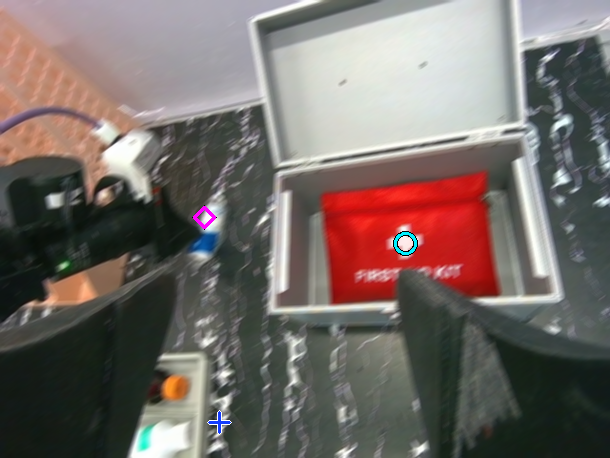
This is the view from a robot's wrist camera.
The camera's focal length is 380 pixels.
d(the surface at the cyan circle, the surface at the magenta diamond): 296 mm
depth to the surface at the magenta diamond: 555 mm
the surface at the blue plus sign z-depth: 469 mm
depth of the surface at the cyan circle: 420 mm
